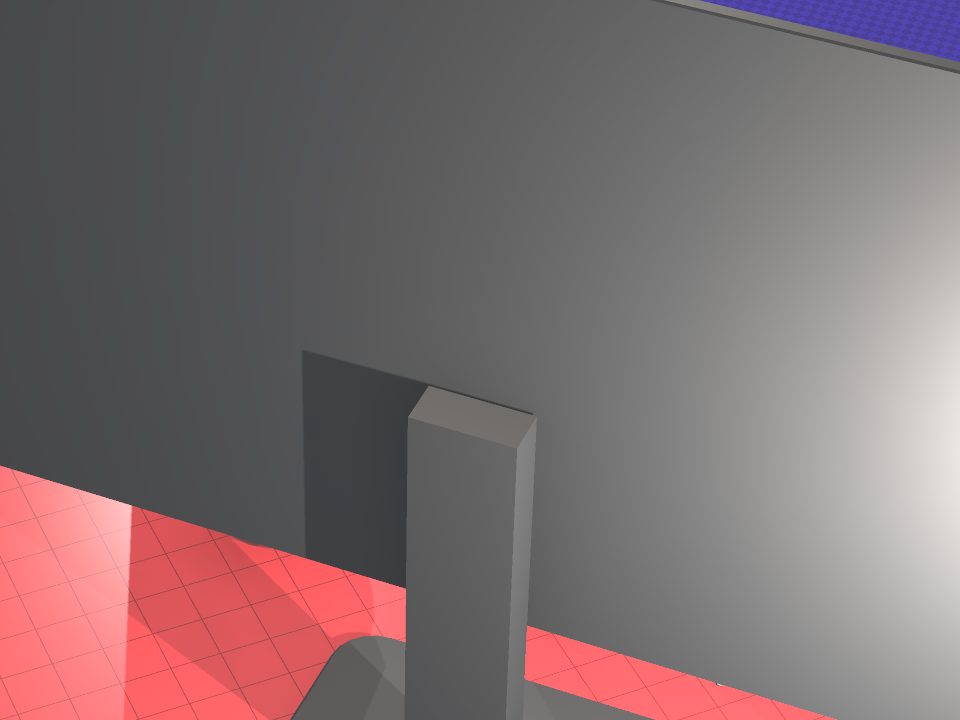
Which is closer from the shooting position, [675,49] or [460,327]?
[675,49]

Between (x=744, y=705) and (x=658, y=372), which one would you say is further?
(x=744, y=705)

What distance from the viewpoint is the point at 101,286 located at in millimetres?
1466

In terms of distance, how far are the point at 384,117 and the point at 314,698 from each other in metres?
0.42

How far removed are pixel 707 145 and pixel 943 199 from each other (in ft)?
0.34

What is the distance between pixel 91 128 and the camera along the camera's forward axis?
1.41m

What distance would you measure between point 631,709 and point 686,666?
0.18 m

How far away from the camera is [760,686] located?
1454mm

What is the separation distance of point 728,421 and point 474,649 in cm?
20.0

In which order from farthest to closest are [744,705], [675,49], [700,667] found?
[744,705], [700,667], [675,49]

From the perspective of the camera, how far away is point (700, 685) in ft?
5.45

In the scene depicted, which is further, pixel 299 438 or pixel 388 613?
pixel 388 613

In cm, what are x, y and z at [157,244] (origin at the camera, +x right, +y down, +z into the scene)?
(-15.4, -5.5, 143.4)

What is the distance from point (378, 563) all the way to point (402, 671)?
15.8 centimetres

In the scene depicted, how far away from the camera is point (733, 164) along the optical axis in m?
1.27

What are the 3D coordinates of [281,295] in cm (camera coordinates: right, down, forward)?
(-9.4, -3.1, 142.3)

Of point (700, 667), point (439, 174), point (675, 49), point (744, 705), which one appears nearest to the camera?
point (675, 49)

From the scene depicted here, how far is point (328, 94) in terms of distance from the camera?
1.34 m

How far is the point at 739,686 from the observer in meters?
1.46

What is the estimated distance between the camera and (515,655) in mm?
1484

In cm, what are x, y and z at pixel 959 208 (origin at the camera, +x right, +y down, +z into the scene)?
(19.9, -6.3, 124.3)

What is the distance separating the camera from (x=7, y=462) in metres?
1.57

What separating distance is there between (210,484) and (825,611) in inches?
12.77
